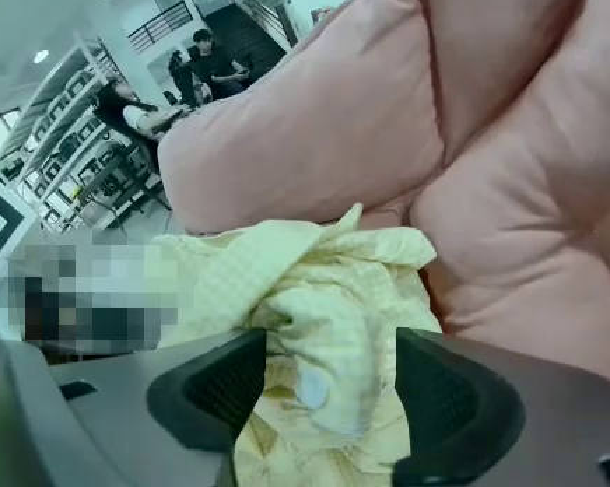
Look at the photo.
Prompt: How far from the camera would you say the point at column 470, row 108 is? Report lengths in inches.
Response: 5.0 in

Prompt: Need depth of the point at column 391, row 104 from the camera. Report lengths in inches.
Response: 6.0 in

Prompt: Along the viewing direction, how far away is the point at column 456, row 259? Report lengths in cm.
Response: 14.1 cm

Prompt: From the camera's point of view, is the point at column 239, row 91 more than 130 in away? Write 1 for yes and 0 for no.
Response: 0

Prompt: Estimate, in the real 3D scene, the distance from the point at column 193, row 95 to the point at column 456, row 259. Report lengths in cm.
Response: 263.4 cm

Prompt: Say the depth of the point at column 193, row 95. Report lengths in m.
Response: 1.823 m

